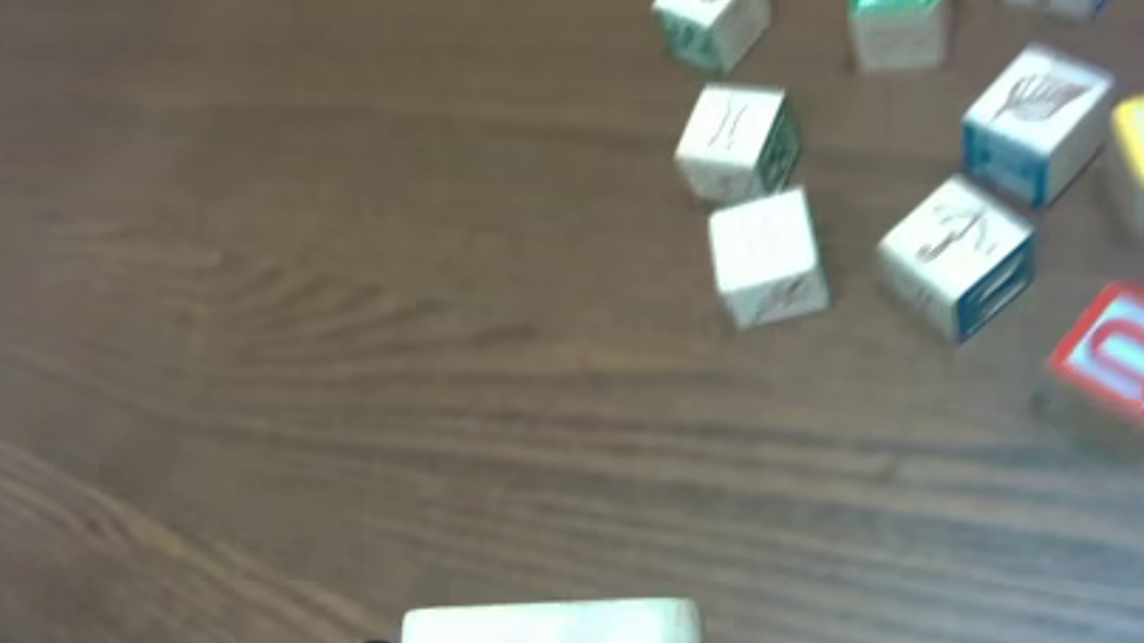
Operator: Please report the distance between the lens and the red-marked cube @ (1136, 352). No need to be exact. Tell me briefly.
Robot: The depth of the red-marked cube @ (1136, 352) is 0.23 m.
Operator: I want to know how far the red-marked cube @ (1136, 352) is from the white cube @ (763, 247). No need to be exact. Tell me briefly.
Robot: The estimated distance from the white cube @ (763, 247) to the red-marked cube @ (1136, 352) is 0.11 m.
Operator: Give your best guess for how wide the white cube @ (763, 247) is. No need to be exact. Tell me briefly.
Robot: The white cube @ (763, 247) measures 0.03 m across.
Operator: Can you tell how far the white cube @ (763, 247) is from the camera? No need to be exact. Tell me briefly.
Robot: The white cube @ (763, 247) sits 0.29 m from the camera.
